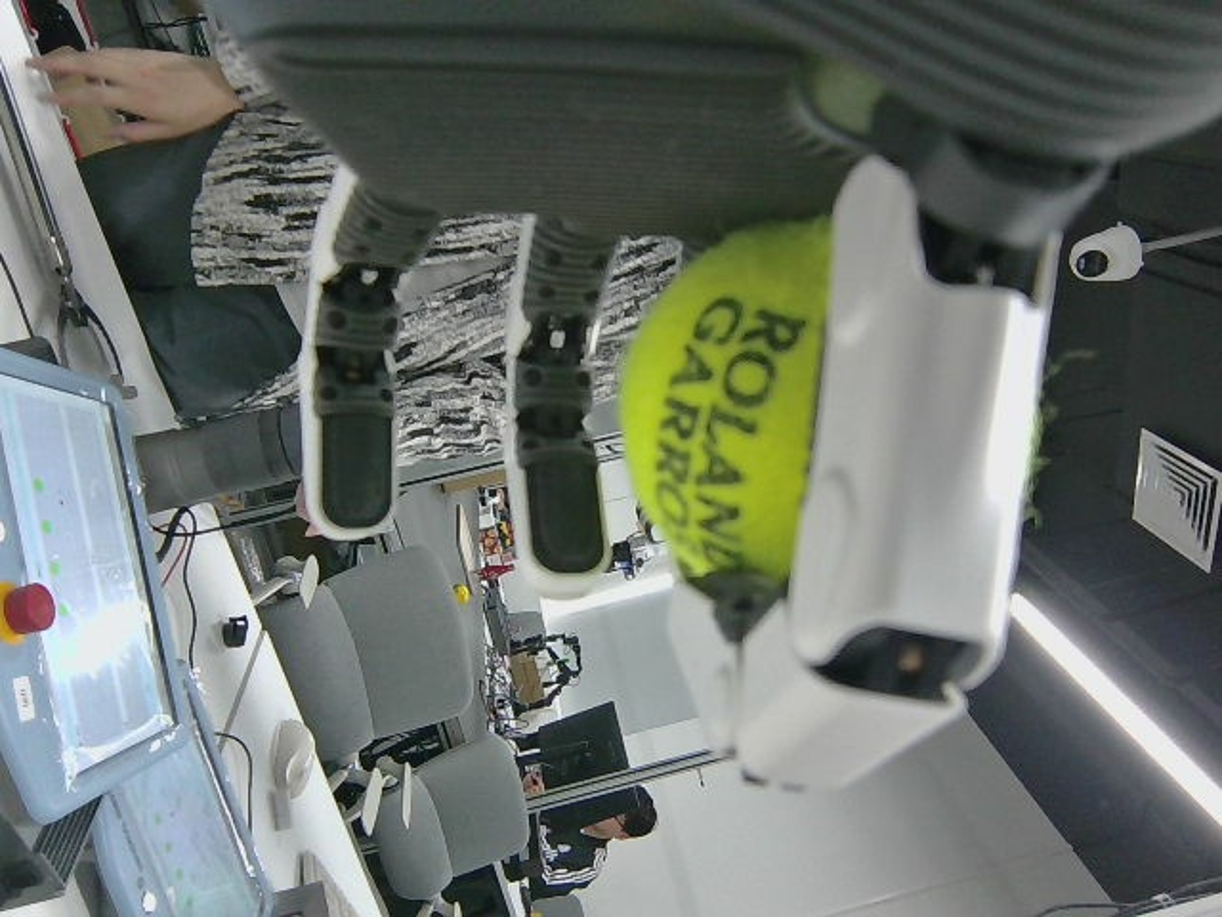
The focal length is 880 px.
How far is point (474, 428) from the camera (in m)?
1.196
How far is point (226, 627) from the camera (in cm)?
103.3
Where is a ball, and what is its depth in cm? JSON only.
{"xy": [718, 392], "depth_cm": 9.3}
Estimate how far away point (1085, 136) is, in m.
0.062
